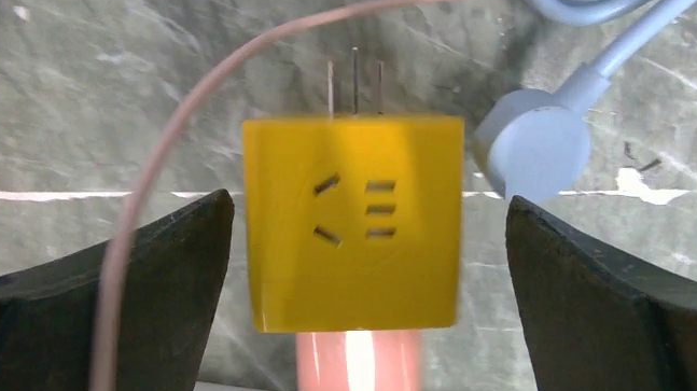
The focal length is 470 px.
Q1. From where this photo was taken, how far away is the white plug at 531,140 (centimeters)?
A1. Roughly 14.8 cm.

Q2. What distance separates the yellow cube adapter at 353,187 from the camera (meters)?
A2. Roughly 0.122 m.

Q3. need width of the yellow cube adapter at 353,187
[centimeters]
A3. Roughly 5.7 cm.

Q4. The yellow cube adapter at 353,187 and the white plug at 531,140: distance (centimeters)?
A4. Roughly 6.2 cm.

